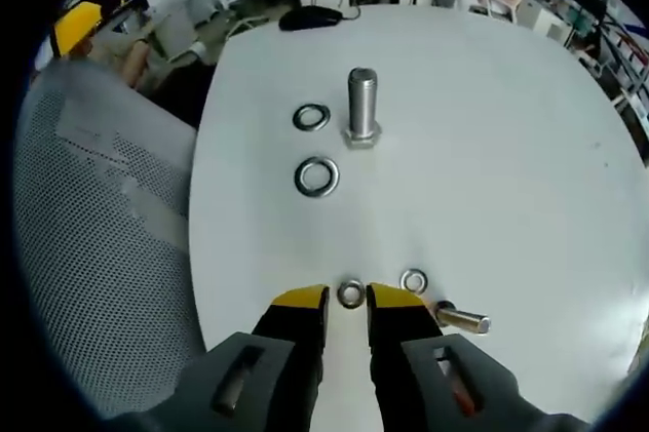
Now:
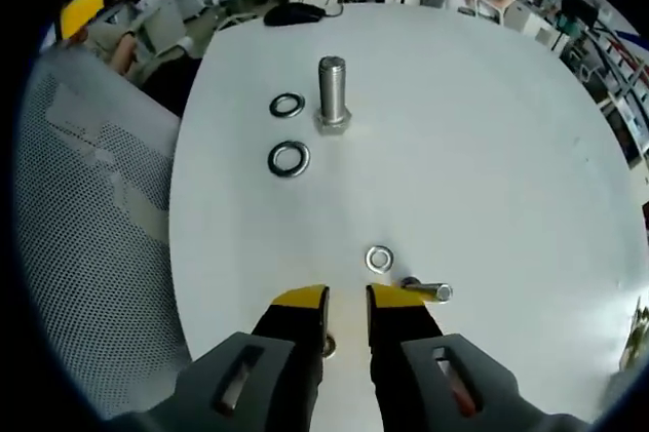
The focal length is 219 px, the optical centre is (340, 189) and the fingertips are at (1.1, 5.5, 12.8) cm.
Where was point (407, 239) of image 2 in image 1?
[439, 260]
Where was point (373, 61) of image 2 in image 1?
[397, 67]
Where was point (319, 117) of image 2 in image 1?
[348, 132]
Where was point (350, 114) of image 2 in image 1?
[380, 128]
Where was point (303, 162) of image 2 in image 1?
[332, 181]
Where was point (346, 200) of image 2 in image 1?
[378, 221]
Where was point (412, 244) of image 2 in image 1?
[444, 265]
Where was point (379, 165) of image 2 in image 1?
[411, 183]
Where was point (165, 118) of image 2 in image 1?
[180, 129]
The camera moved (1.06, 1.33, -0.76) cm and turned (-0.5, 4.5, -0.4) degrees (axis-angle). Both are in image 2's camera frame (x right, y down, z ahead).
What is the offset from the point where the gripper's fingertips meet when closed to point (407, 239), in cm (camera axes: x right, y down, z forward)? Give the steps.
Same point in image 1: (439, 260)
Lens distortion: too large to triangulate
Depth ≈ 14.9 cm
Right of the camera ≈ 4.8 cm
Down from the camera ≈ 3.6 cm
Offset = (right, down, depth) − fingertips = (4.8, 3.6, 14.9) − (1.1, 5.5, 12.8) = (3.7, -1.9, 2.1) cm
Between the fingers? no
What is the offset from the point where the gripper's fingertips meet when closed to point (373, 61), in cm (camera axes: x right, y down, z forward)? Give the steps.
Same point in image 1: (397, 67)
Lens distortion: too large to triangulate
Depth ≈ 23.8 cm
Right of the camera ≈ 4.2 cm
Down from the camera ≈ -16.1 cm
Offset = (right, down, depth) − fingertips = (4.2, -16.1, 23.8) − (1.1, 5.5, 12.8) = (3.1, -21.6, 11.0) cm
Between the fingers? no
